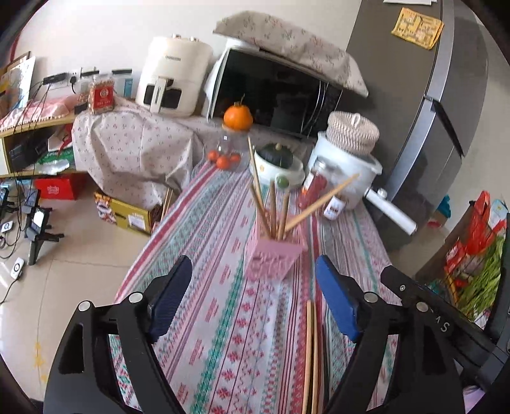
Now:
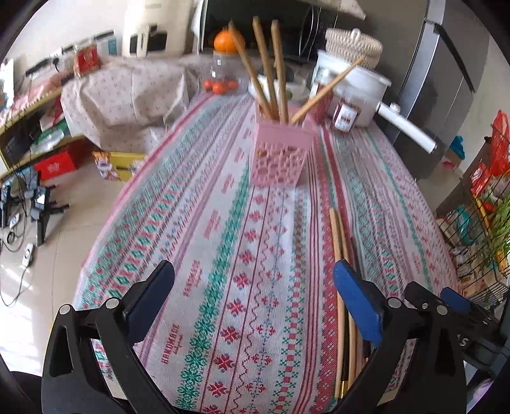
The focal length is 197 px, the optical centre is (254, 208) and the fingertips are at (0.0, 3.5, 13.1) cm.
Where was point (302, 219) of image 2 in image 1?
[283, 310]
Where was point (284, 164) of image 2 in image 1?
[274, 266]
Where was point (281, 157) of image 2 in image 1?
[272, 262]
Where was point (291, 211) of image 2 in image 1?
[275, 304]
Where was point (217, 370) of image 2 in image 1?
out of view
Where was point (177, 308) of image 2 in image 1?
[184, 373]
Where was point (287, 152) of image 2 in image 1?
[278, 259]
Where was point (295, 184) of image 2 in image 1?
[281, 280]
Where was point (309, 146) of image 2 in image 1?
[296, 255]
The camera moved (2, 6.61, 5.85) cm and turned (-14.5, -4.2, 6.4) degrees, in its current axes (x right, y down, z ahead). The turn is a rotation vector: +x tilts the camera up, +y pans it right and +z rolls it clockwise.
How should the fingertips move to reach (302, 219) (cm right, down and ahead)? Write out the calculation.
Same point in image 1: (283, 310)
Lens distortion: too large to triangulate
Depth ≈ 24.8 cm
Right of the camera = (x − centre x) × depth / focal length = (302 − 254) × 24.8 / 197 = 6.0 cm
Down from the camera = (y − centre y) × depth / focal length = (219 − 208) × 24.8 / 197 = 1.4 cm
From the fingertips = (right, down, depth) − fingertips = (6.0, 1.4, 24.8) − (0.0, 3.5, 13.1) = (6.0, -2.1, 11.7) cm
Between the fingers? no
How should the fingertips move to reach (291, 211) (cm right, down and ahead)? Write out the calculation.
Same point in image 1: (275, 304)
Lens distortion: too large to triangulate
Depth ≈ 25.4 cm
Right of the camera = (x − centre x) × depth / focal length = (291 − 254) × 25.4 / 197 = 4.8 cm
Down from the camera = (y − centre y) × depth / focal length = (211 − 208) × 25.4 / 197 = 0.4 cm
From the fingertips = (right, down, depth) − fingertips = (4.8, 0.4, 25.4) − (0.0, 3.5, 13.1) = (4.8, -3.1, 12.3) cm
Between the fingers? no
